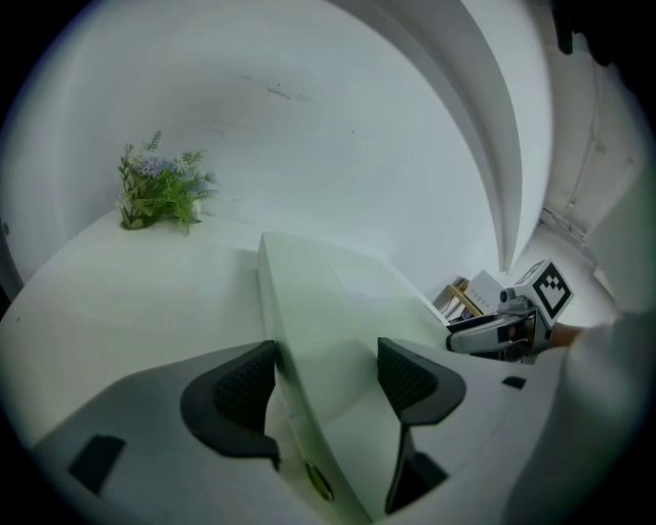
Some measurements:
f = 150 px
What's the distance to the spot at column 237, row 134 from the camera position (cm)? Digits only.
22.0
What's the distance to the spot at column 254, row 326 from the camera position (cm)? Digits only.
15.5
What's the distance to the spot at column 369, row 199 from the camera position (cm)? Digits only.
40.6
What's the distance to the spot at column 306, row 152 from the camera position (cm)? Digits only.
28.6
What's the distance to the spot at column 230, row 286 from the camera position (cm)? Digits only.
17.8
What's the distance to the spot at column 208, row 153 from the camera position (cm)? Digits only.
21.7
